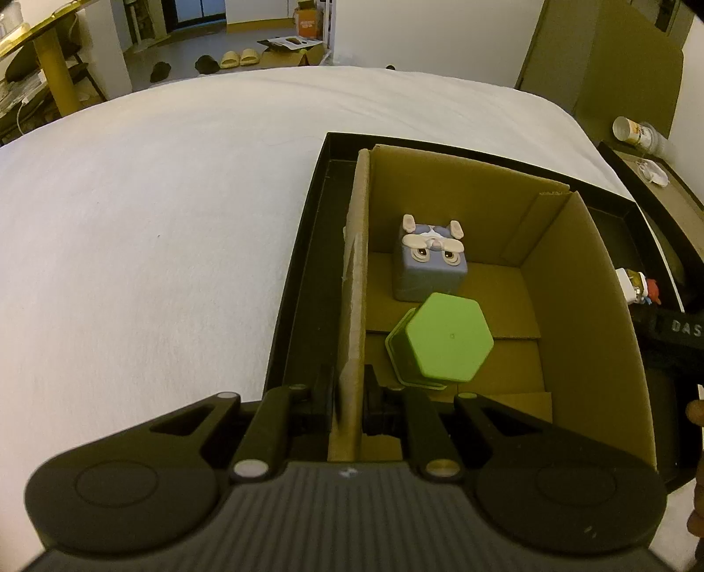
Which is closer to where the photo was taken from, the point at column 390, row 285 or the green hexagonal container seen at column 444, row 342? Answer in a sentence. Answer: The green hexagonal container seen at column 444, row 342 sits closer.
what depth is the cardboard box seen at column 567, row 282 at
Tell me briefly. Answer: 8 in.
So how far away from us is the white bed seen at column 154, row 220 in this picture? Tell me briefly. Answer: Roughly 11 in from the viewpoint.
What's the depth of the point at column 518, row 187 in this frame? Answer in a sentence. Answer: The point at column 518, row 187 sits about 7 in away.
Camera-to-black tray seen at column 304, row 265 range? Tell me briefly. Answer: Estimated at 10 in.
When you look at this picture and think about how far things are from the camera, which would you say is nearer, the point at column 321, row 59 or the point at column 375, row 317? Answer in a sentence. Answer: The point at column 375, row 317 is in front.
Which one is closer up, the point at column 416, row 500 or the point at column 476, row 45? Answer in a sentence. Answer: The point at column 416, row 500 is closest.
